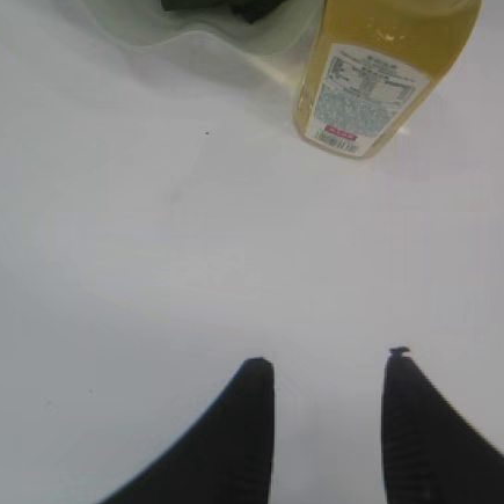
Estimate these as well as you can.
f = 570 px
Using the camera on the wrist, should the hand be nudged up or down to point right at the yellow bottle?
up
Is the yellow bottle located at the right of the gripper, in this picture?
yes
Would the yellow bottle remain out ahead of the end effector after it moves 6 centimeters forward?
yes
